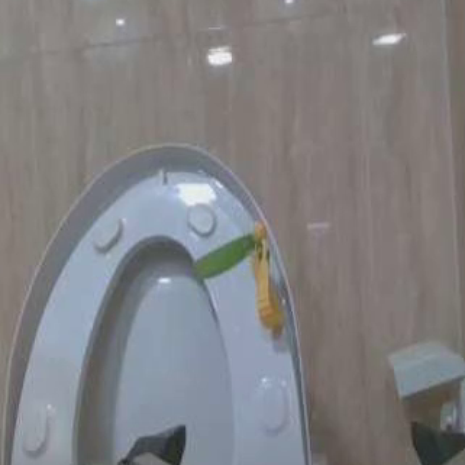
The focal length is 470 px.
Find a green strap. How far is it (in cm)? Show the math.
Position in the image: (228, 255)
Opposite edges: (197, 273), (254, 242)
Size in the image = √((254 - 197)² + (273 - 242)²) = 65 px
True size ≈ 8.1 cm
Depth = focal length × true size / size in the image = 470 × 8.1 / 65 = 58.6 cm
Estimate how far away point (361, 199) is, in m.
0.897
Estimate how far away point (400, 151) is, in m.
0.887
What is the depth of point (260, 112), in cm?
90.3
